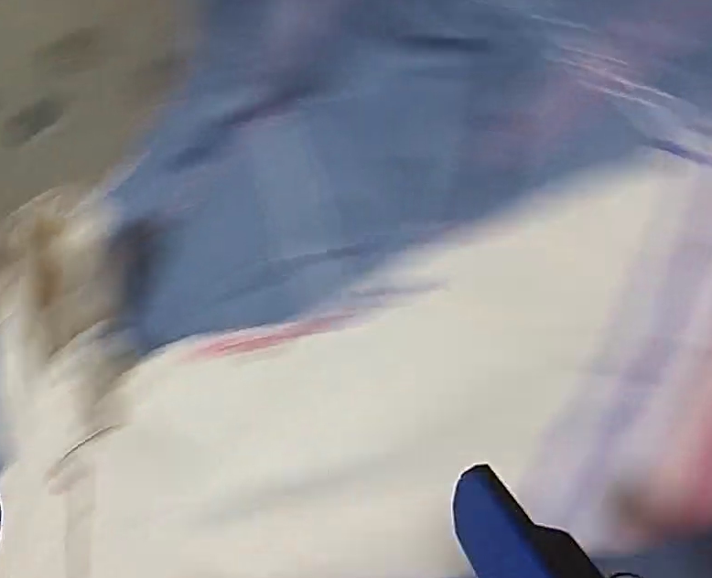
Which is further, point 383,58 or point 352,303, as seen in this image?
point 383,58

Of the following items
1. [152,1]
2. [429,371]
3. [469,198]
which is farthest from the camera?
[152,1]

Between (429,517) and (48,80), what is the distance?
99.3 cm

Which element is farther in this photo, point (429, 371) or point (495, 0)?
point (495, 0)

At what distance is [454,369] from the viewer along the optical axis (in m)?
0.266

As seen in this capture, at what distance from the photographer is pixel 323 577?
235 millimetres

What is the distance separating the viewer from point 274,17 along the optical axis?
55.6 centimetres

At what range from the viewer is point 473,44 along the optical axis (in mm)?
439

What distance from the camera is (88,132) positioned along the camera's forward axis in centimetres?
95.3

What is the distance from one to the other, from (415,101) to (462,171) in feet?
0.365

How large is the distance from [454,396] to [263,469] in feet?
0.433

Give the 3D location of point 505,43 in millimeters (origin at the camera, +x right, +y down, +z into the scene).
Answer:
(130, -197, 419)

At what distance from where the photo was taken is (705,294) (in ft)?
0.640

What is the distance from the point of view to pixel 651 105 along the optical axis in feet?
0.987

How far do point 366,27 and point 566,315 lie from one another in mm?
361

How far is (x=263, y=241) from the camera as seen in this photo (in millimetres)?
516

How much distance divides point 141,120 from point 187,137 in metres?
0.262

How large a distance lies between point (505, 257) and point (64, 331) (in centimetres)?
45.3

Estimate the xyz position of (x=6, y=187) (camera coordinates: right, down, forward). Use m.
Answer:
(-0.678, -0.212, 0.947)

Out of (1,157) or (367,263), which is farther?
(1,157)

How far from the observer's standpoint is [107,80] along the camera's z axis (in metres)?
0.909

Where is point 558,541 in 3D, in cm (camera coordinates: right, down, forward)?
(3.7, 4.2, 8.6)

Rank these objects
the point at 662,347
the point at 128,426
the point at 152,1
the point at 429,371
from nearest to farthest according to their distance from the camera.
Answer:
the point at 662,347 → the point at 429,371 → the point at 128,426 → the point at 152,1
